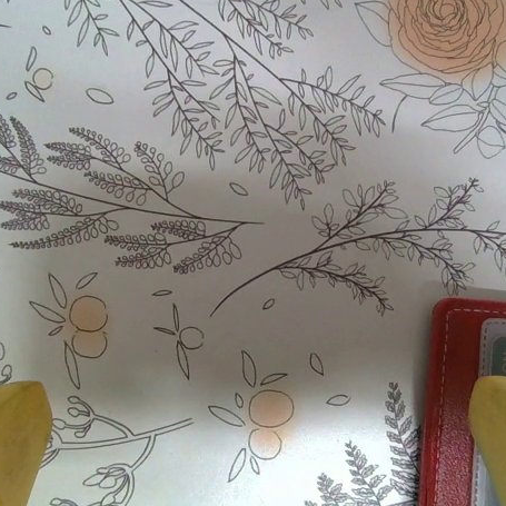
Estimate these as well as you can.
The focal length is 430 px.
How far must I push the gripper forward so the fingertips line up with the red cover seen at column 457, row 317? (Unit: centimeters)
Around 3.0 centimeters
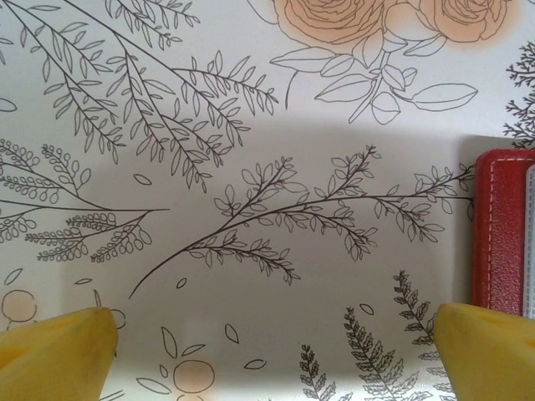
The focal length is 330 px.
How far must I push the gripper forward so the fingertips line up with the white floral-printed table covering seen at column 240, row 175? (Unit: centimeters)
Around 2.4 centimeters
